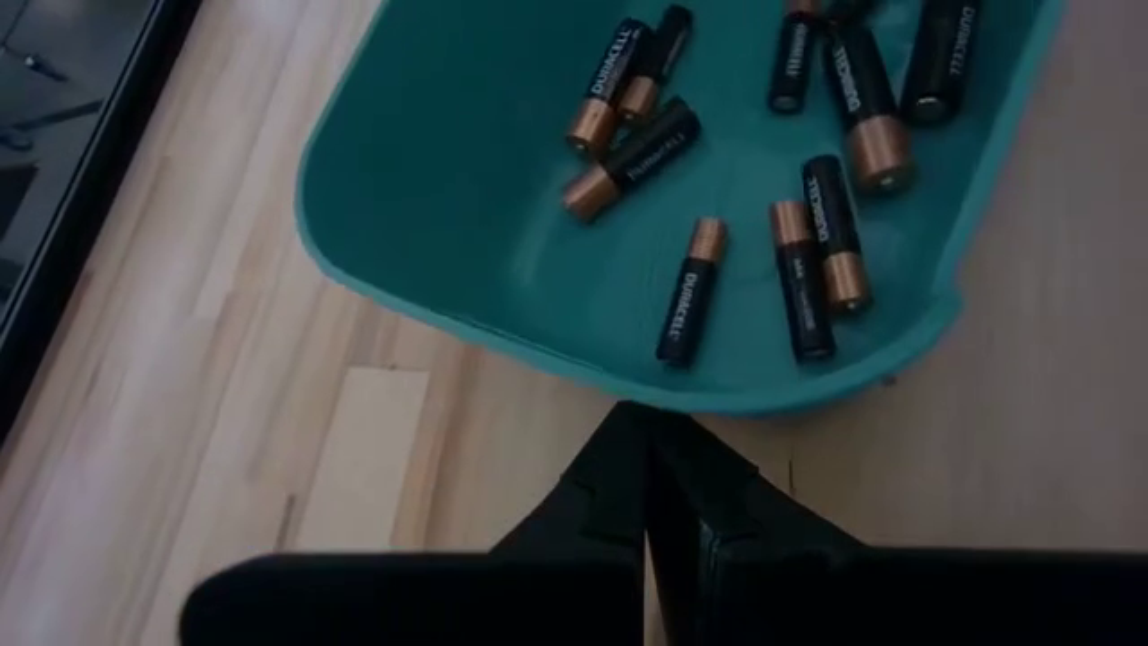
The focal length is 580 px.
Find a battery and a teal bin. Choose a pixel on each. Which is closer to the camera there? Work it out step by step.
Battery: at (930, 92), depth ≈ 14.9 cm
Teal bin: at (440, 164), depth ≈ 17.1 cm
Depths: 14.9 < 17.1
Closer: battery
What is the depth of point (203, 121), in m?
0.35
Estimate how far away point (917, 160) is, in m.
0.15
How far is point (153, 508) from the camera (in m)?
0.25
